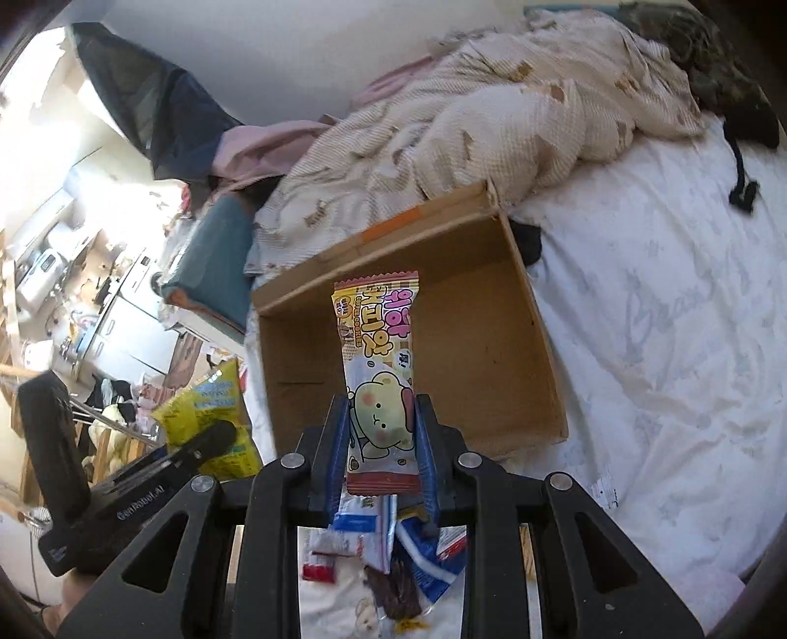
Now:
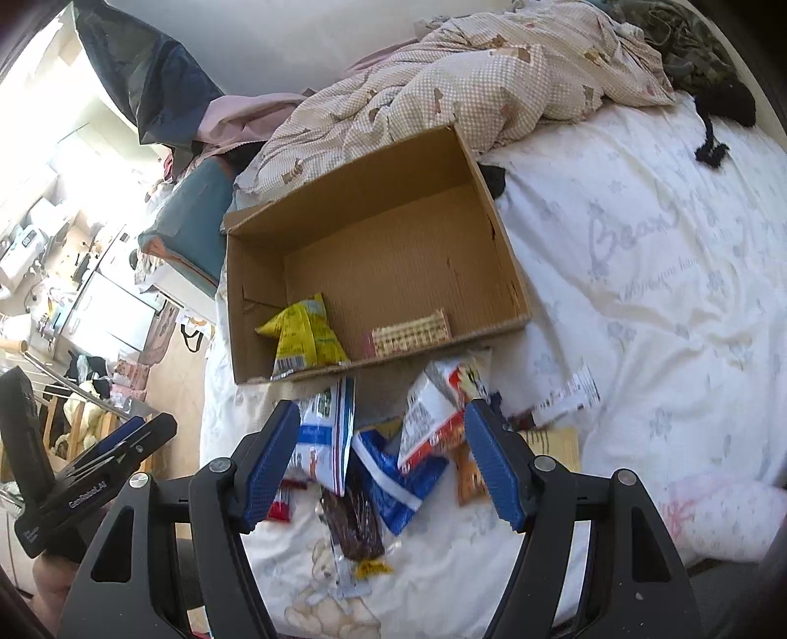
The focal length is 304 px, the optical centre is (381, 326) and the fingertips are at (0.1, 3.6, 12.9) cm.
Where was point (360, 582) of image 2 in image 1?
[398, 635]
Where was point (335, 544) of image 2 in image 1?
[378, 606]
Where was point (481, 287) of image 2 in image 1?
[518, 377]
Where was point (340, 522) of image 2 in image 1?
[383, 589]
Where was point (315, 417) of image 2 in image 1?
[360, 508]
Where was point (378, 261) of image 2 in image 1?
[416, 343]
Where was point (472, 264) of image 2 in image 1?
[510, 352]
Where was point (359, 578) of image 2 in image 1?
[398, 632]
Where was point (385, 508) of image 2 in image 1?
[424, 582]
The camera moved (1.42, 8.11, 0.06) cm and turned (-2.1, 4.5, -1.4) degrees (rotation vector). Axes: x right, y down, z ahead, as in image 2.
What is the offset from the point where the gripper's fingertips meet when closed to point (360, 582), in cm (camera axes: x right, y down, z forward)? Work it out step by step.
Match in image 1: (398, 635)
Lens distortion: too large to triangulate
Depth by eye ≈ 19.5 cm
Right of the camera ≈ -1.8 cm
Down from the camera ≈ 22.5 cm
Offset = (right, down, depth) − fingertips = (-1.8, 22.5, 19.5) − (0.1, 3.6, 12.9) = (-1.9, 18.9, 6.6) cm
Would closing now pinch that exact spot? no
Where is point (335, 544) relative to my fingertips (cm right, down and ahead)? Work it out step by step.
Match in image 1: (378, 606)
Lens distortion: too large to triangulate
Depth by eye ≈ 21.5 cm
Right of the camera ≈ -4.0 cm
Down from the camera ≈ 19.2 cm
Offset = (right, down, depth) − fingertips = (-4.0, 19.2, 21.5) − (0.1, 3.6, 12.9) = (-4.1, 15.6, 8.6) cm
Would closing now pinch that exact spot? no
